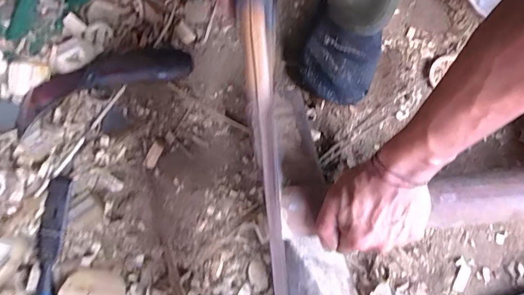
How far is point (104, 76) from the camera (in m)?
0.484
